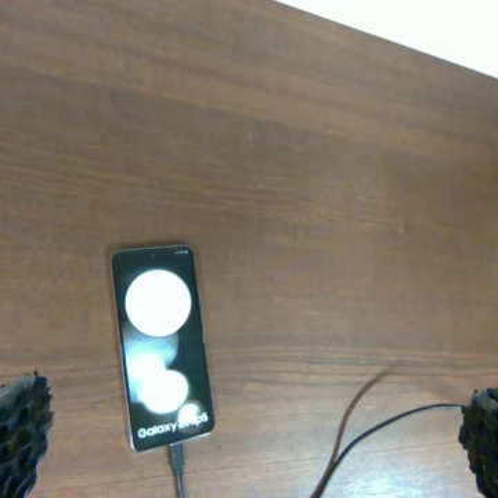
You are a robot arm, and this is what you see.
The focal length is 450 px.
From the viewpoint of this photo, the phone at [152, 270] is 39.0 centimetres away.
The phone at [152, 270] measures 7.0 centimetres across.
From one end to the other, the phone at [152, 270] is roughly 16.5 centimetres.
